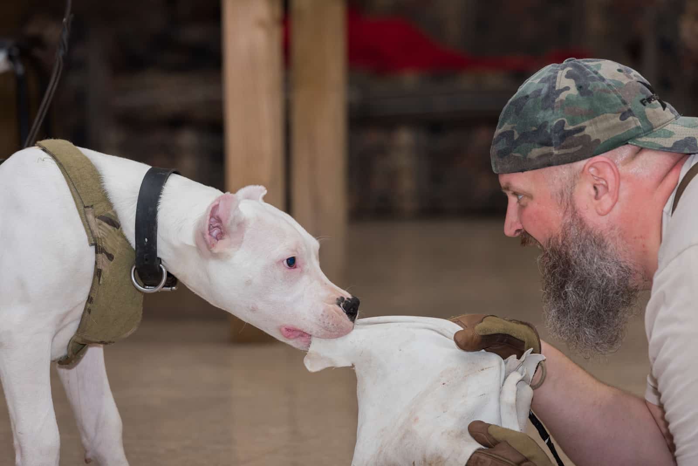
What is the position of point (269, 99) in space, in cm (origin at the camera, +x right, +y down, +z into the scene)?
(-28, -48, 594)

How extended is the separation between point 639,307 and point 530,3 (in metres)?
17.5

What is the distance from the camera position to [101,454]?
11.0 feet

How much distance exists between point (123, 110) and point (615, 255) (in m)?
13.4

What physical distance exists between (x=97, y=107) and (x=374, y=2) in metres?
5.48

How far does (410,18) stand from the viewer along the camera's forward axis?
805 inches

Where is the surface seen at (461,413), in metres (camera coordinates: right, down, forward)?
(0.18, 0.29, 2.69)

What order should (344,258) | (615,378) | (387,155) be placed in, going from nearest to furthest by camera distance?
(615,378) < (344,258) < (387,155)

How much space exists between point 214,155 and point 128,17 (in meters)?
1.57

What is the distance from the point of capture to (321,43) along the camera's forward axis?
679 centimetres

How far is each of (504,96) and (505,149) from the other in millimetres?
12903

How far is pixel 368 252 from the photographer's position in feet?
36.6

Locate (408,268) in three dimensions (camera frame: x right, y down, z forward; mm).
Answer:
(345, 210, 9687)

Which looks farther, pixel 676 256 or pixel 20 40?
pixel 20 40

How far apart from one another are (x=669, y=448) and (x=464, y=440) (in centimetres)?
58

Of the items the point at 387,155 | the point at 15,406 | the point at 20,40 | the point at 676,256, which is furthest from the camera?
the point at 387,155

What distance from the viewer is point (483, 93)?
51.6ft

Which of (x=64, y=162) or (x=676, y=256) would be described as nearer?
(x=676, y=256)

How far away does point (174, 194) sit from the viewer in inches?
127

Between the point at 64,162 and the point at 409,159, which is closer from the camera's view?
the point at 64,162

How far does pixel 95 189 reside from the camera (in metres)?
3.12

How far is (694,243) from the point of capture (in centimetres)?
225

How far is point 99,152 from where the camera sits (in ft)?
10.9
